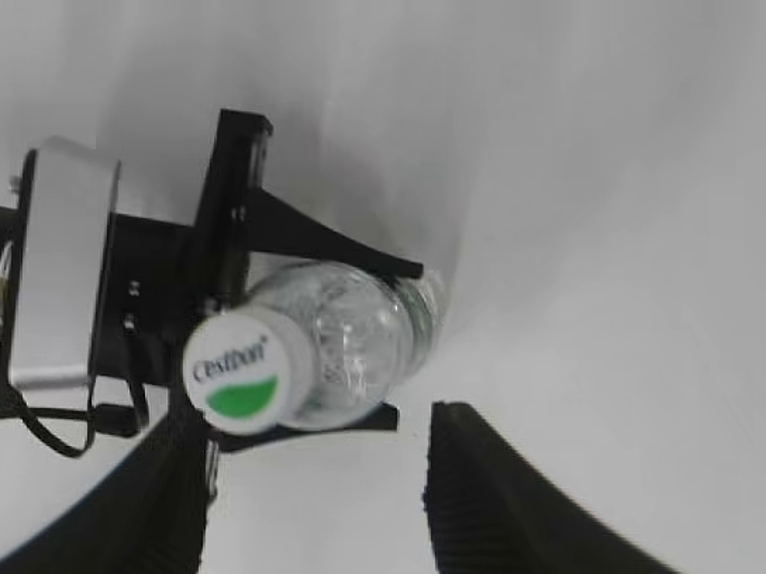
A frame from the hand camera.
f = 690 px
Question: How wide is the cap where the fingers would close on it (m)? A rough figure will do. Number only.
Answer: 0.04

